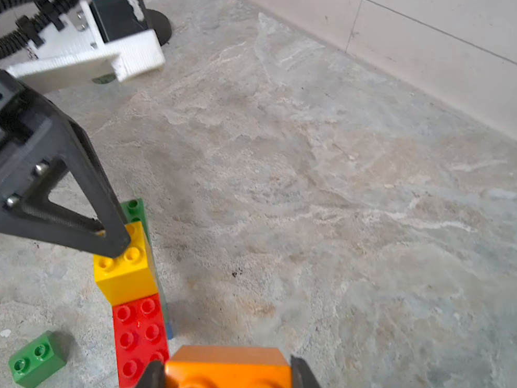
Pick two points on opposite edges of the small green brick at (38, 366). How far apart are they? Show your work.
True span ~ 3.1 cm
Edges: (25, 346), (47, 378)
Span in the image = sqrt((47 - 25)**2 + (378 - 346)**2) = 39 px
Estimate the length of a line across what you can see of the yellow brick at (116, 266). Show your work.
True span ~ 3.4 cm
Edges: (94, 273), (150, 256)
Span in the image = sqrt((150 - 94)**2 + (273 - 256)**2) = 59 px
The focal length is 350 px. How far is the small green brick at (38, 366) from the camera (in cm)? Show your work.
Distance = focal length * true span / span in the image = 350 * 3.1 / 39 = 27.8 cm
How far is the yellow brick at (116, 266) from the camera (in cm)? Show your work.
Distance = focal length * true span / span in the image = 350 * 3.4 / 59 = 20.2 cm
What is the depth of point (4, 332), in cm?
32.3
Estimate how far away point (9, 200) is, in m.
0.18
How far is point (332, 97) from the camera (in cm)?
52.5
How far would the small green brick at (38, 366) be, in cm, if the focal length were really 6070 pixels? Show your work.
Distance = focal length * true span / span in the image = 6070 * 3.1 / 39 = 482.5 cm
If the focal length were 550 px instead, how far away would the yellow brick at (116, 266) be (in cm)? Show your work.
Distance = focal length * true span / span in the image = 550 * 3.4 / 59 = 31.7 cm
